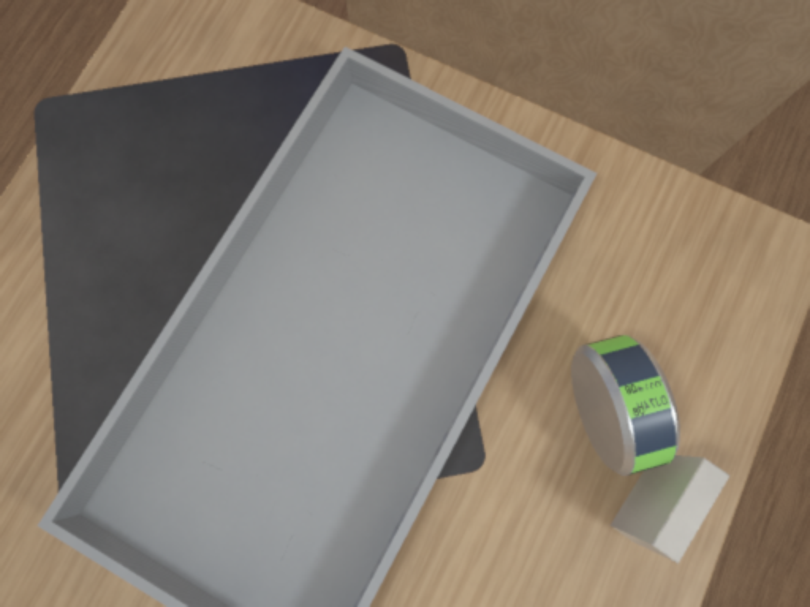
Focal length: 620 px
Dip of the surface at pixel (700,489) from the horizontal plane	0°
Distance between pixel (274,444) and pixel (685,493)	0.26 m
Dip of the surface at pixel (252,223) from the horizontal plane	88°
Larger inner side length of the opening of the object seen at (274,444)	0.37 m
